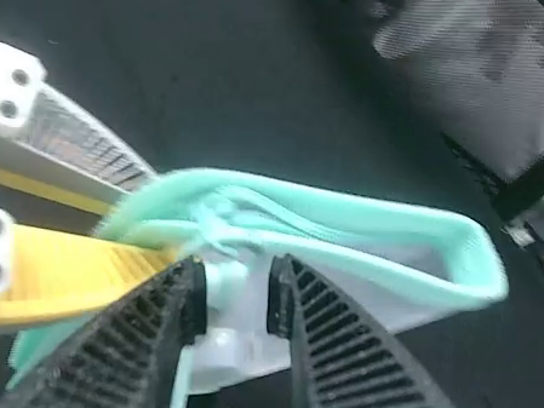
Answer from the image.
Question: How much distance separates the camera from the pouch located at (390, 237)? In m, please. Return JSON.
Answer: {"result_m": 0.179}

Question: how far is the pouch located at (390, 237) from the spot at pixel (365, 29) in real life
In m, please. Return JSON.
Answer: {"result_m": 0.481}

Question: Find the depth of the spot at pixel (305, 256). In m, please. Return JSON.
Answer: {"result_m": 0.160}

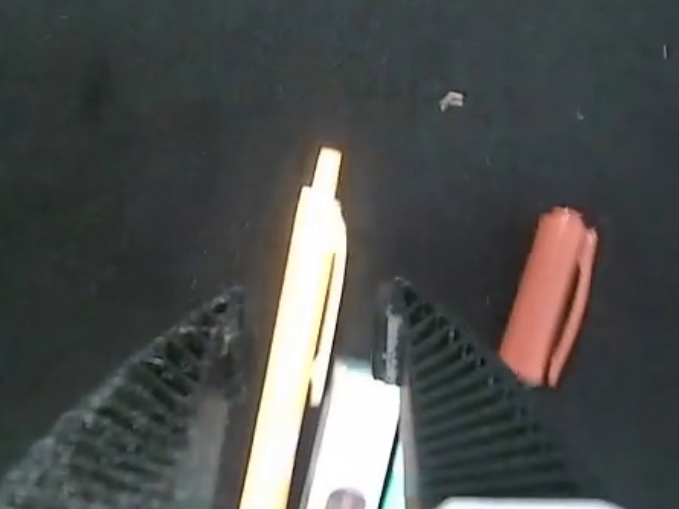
Question: How much distance separates the camera from the yellow pen located at (312, 238)? In m, please. Return JSON.
Answer: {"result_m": 0.170}

Question: how far is the spot at pixel (559, 226) from the yellow pen located at (312, 238) in real life
In m, please. Return JSON.
Answer: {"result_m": 0.061}

Question: Find the depth of the spot at pixel (644, 140). In m, please. Return JSON.
Answer: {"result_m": 0.178}

